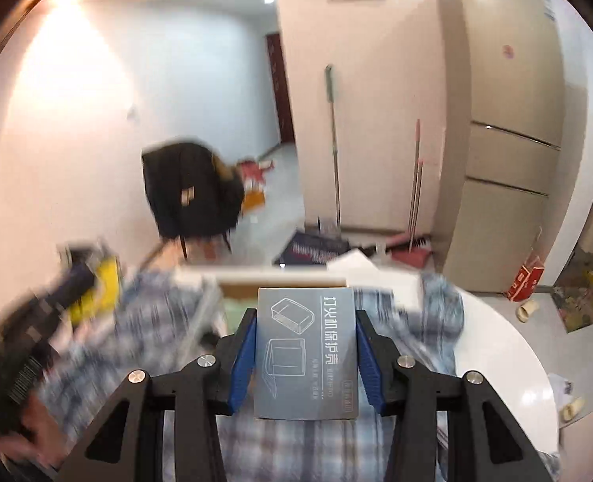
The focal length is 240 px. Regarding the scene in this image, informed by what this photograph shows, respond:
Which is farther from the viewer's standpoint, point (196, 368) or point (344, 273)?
point (344, 273)

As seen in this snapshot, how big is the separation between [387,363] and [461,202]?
3.655ft

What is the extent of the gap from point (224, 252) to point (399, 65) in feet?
5.750

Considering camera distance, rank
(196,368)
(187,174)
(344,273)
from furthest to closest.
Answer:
1. (187,174)
2. (344,273)
3. (196,368)

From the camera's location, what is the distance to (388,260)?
4.776 feet

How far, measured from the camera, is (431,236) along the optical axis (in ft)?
4.954

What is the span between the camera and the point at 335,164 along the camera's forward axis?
4.791 ft

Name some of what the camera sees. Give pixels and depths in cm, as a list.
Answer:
- grey box (307,354): 10.0 cm

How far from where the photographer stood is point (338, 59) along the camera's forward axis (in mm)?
1091

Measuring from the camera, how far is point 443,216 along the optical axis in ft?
4.032

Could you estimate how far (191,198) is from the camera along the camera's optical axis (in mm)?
1342

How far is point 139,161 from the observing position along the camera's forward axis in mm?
1635

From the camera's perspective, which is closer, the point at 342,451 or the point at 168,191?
the point at 342,451

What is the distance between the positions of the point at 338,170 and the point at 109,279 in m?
1.383

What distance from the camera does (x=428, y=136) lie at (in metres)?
1.181

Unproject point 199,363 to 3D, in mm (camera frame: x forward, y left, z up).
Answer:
(72, 34, -42)

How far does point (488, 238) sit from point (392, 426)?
1121 mm

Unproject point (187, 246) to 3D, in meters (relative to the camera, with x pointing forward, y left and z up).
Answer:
(1.943, 0.939, -0.038)
